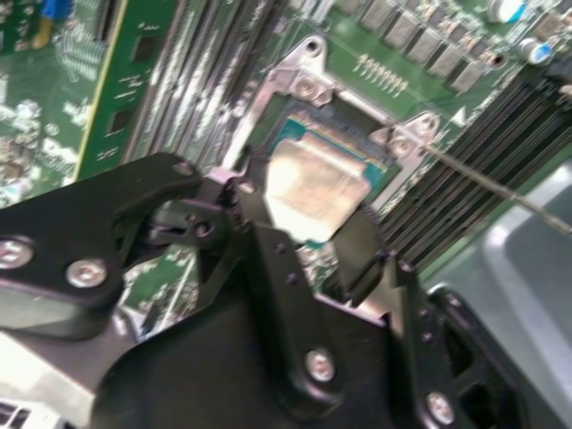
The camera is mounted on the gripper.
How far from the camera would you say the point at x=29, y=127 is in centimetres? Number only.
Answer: 15.7
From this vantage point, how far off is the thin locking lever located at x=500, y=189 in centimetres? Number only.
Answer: 10.6
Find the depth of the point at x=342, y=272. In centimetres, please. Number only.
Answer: 13.9
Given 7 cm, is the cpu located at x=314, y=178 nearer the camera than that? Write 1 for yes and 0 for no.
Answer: 0
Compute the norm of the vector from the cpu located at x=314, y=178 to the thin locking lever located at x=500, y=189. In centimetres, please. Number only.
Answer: 6.4
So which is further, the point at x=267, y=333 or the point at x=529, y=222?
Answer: point at x=529, y=222
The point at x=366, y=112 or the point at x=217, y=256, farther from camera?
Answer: point at x=366, y=112
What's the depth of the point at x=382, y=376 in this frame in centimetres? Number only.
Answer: 7.6
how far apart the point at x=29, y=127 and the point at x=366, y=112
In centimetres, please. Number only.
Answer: 14.7
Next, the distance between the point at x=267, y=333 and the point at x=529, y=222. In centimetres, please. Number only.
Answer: 15.1
